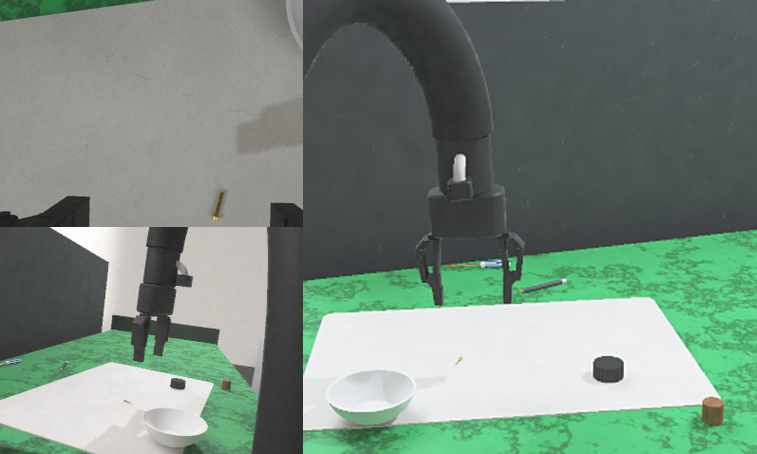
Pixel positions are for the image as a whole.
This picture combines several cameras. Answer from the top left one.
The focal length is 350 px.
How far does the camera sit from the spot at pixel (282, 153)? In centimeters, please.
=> 25.6
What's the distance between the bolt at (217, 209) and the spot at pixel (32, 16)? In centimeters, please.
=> 20.3
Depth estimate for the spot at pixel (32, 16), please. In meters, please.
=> 0.274
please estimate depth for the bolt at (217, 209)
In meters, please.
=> 0.260
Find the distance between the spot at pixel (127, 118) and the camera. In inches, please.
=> 10.5
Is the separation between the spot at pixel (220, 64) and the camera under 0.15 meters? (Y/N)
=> N
